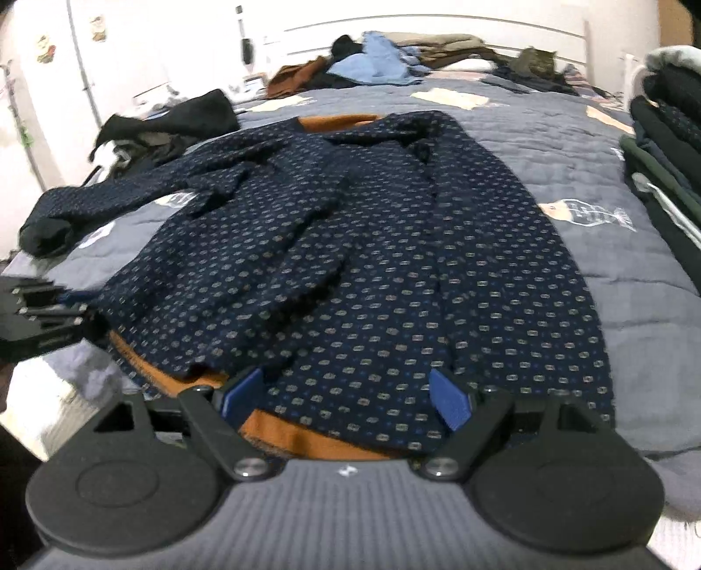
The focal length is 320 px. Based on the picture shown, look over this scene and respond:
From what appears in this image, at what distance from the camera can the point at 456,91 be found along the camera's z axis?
0.839 meters

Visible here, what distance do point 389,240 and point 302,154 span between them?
221 mm

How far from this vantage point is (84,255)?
1.267 feet

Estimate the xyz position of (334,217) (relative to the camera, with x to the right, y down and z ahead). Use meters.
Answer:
(-0.012, -0.075, 0.313)

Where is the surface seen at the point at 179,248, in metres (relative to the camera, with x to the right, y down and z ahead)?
(-0.177, -0.048, 0.311)

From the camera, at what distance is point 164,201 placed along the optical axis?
0.458 m

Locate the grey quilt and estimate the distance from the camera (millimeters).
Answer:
[591, 184], 350 millimeters

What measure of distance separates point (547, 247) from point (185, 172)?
1.736ft

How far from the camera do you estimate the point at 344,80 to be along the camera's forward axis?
100.5cm

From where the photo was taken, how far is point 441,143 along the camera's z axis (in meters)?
0.380

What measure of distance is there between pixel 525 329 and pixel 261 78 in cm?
224.7

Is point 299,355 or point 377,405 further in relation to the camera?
point 299,355

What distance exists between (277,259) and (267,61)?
2.149 meters

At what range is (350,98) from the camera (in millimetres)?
854

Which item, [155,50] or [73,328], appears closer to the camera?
[73,328]

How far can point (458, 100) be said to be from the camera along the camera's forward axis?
0.753m

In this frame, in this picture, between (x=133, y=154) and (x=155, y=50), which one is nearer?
(x=133, y=154)

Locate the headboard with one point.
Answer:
[438,26]

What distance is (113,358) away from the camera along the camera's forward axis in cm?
22.7
